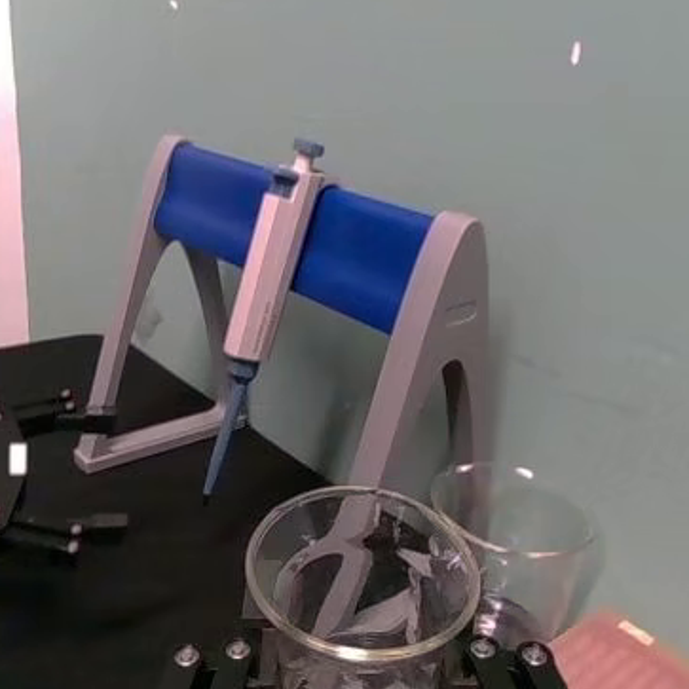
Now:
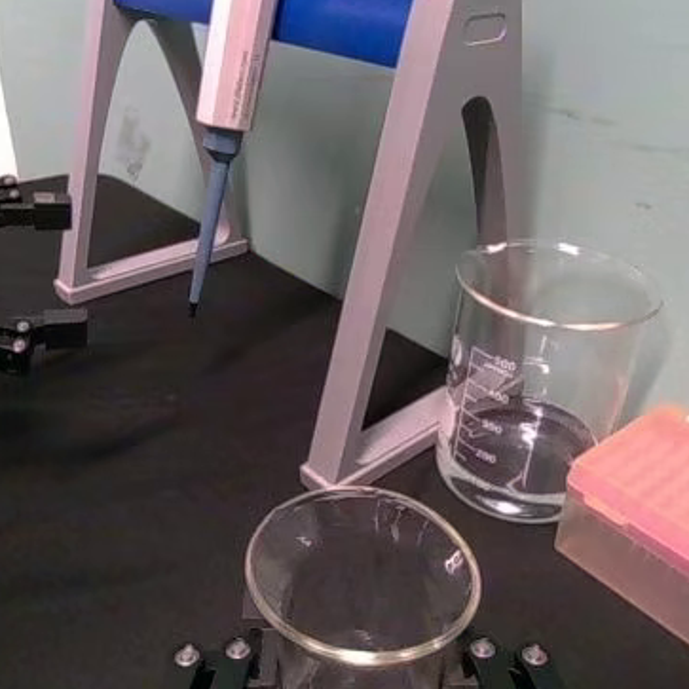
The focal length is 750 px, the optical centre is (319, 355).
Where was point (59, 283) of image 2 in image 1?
[79, 454]
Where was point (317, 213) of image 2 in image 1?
[310, 404]
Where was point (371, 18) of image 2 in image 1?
[371, 291]
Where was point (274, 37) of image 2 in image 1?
[292, 288]
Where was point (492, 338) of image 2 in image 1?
hidden
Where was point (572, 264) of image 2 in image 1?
[526, 486]
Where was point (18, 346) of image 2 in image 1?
[71, 547]
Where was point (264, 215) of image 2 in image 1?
[262, 397]
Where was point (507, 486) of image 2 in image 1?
hidden
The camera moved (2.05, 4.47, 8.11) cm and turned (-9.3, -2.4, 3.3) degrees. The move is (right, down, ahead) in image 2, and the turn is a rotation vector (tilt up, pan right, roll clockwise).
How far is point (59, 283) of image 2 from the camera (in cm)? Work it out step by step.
Match in image 1: (79, 454)
Lens distortion: small
With the camera's turn undone = (79, 454) rotated by (9.3, 2.4, -3.3) degrees = (118, 344)
Disparity in y = 344 - 283 = 61 px
Pixels from centre = 344 - 355 = -11 px
Depth = (focal length * move down - pixels from centre * move ahead) / disparity = (750 * 4.47 - (-11) * 8.11) / 61 = (3352.5 - (-89.21)) / 61 = 3441.71 / 61 = 56.4 cm
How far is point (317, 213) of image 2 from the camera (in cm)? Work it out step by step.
Match in image 1: (310, 404)
Lens distortion: small
With the camera's turn undone = (310, 404) rotated by (9.3, 2.4, -3.3) degrees = (341, 282)
Disparity in y = 282 - 213 = 69 px
Pixels from centre = 282 - 355 = -73 px
Depth = (focal length * move down - pixels from centre * move ahead) / disparity = (750 * 4.47 - (-73) * 8.11) / 69 = (3352.5 - (-592.03)) / 69 = 3944.53 / 69 = 57.2 cm
